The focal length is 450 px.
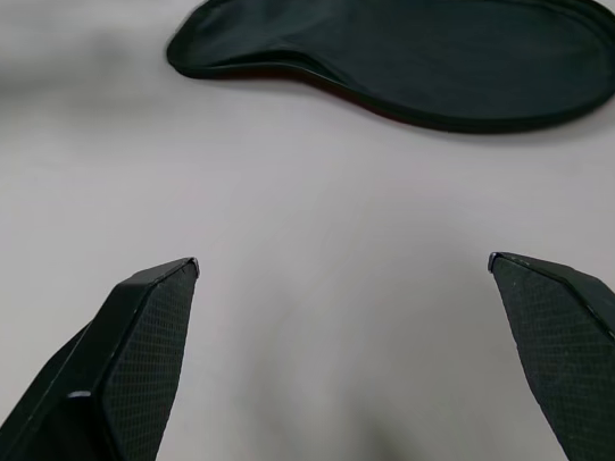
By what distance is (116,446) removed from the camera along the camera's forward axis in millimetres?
62

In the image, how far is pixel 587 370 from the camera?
70 millimetres

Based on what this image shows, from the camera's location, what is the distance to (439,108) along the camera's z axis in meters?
0.228

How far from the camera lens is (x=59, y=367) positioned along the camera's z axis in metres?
0.061

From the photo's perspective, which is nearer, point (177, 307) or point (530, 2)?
point (177, 307)

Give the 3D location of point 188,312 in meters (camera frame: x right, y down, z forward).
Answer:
(-0.026, 0.018, 0.098)

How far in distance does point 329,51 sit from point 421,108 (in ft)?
0.221

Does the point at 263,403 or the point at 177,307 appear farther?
the point at 263,403

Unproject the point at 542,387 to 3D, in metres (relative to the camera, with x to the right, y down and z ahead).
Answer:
(0.043, 0.029, 0.082)

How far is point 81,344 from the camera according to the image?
6.5cm

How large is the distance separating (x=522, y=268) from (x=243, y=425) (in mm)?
93

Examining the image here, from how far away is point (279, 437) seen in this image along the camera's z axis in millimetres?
135

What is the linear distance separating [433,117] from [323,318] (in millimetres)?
122

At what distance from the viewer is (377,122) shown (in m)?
0.230

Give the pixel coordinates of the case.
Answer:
(416, 56)

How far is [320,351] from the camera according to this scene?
15.2 cm

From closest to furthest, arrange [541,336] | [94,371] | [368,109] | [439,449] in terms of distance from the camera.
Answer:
1. [94,371]
2. [541,336]
3. [439,449]
4. [368,109]
